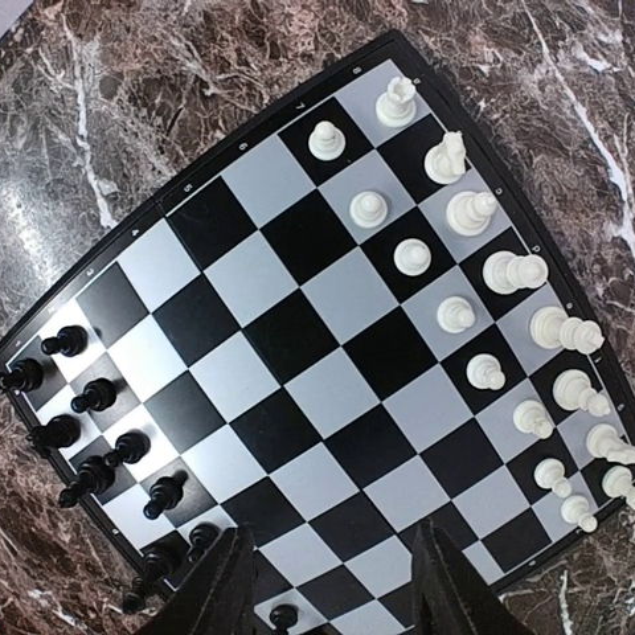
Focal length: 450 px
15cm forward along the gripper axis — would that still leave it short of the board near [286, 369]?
no
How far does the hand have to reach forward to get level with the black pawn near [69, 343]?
11.0cm
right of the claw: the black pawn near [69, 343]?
no
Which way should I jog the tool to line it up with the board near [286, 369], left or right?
left
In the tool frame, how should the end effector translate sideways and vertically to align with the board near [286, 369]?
left: 2.1cm, then down: 2.0cm
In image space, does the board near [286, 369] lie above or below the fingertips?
above
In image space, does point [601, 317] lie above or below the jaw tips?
above
